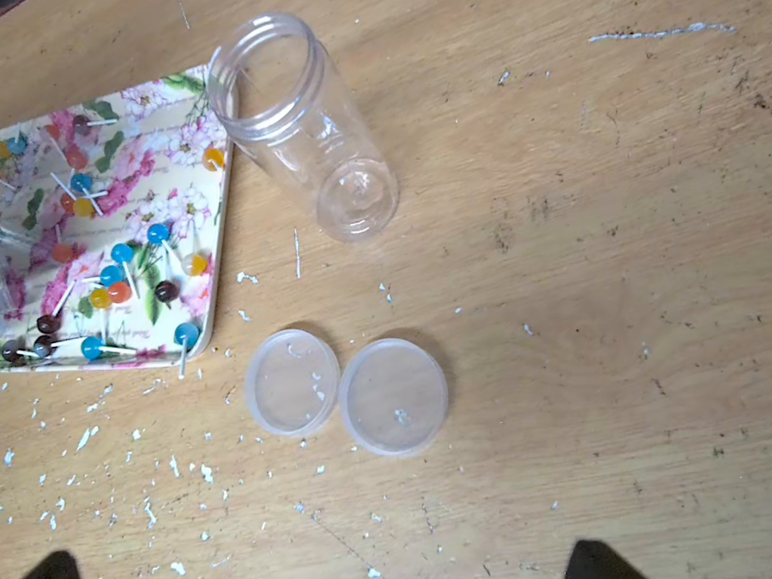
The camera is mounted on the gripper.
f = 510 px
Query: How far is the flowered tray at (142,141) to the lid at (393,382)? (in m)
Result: 0.272
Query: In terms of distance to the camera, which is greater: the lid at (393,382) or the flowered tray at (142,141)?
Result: flowered tray
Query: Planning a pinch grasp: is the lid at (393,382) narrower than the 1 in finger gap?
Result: no
